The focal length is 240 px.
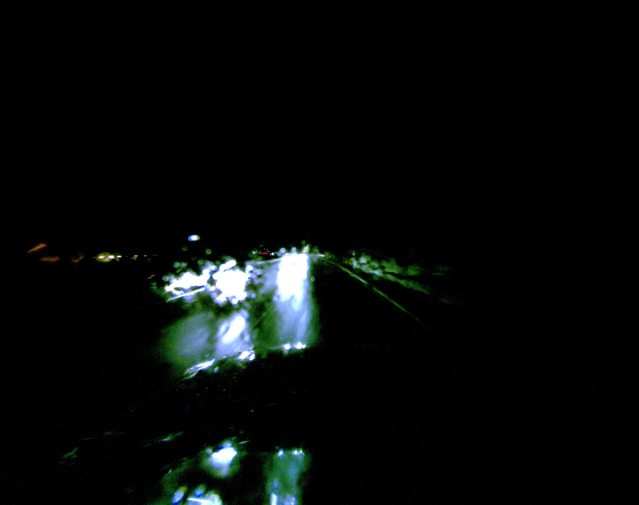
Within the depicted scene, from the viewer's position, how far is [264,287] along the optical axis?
395 inches

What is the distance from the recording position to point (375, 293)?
868cm

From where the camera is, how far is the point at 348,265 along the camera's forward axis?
24271 millimetres

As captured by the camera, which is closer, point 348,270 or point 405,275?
point 405,275

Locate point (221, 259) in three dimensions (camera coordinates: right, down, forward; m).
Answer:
(-3.38, 0.27, 7.92)

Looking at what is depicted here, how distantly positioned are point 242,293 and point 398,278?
6.10 meters

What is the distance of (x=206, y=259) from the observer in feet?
25.6

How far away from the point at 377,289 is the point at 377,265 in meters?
3.99

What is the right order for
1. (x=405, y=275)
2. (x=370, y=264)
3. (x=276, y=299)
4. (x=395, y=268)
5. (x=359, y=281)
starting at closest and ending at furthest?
(x=276, y=299), (x=405, y=275), (x=395, y=268), (x=359, y=281), (x=370, y=264)

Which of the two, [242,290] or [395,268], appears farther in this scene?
[395,268]

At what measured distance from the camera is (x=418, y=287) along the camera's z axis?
7523 millimetres

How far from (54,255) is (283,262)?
29.0m

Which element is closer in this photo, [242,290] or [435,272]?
[435,272]

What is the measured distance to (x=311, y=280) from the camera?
12922 mm

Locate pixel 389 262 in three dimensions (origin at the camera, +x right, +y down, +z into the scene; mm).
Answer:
(3069, 530, 11159)

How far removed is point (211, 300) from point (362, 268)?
12.5 meters

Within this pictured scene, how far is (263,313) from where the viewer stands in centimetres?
614

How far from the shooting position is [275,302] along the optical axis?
7.30m

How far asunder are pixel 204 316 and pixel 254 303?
1.58 metres

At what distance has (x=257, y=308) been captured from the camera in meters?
6.72

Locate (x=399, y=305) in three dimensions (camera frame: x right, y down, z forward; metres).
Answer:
(2.13, 1.51, 6.71)

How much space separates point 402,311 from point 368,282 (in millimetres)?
5223

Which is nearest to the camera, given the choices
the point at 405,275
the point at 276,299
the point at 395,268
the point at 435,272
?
the point at 435,272
